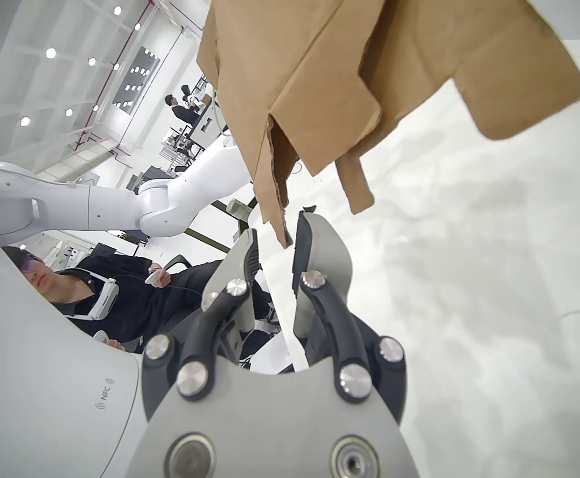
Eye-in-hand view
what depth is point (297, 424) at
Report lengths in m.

0.050 m

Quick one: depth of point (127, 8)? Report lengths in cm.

449.6 cm

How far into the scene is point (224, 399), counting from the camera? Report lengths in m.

0.054 m

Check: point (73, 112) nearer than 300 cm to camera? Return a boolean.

false

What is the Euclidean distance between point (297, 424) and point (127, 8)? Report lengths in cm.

768.3 cm

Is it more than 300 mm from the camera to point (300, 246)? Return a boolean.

false

